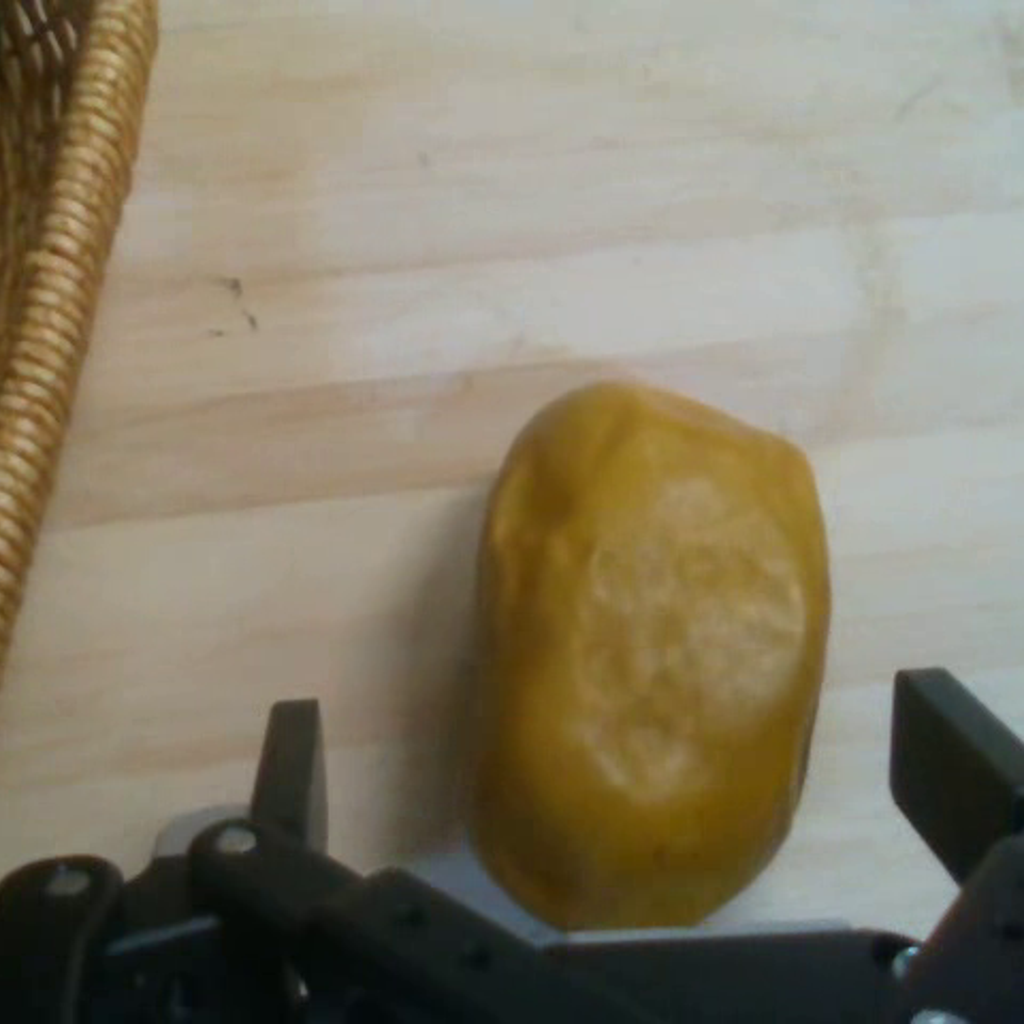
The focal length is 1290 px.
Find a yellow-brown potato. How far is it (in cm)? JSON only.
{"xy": [658, 596], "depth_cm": 19.7}
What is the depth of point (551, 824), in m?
0.189
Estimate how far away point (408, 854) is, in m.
0.232
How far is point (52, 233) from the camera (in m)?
0.183
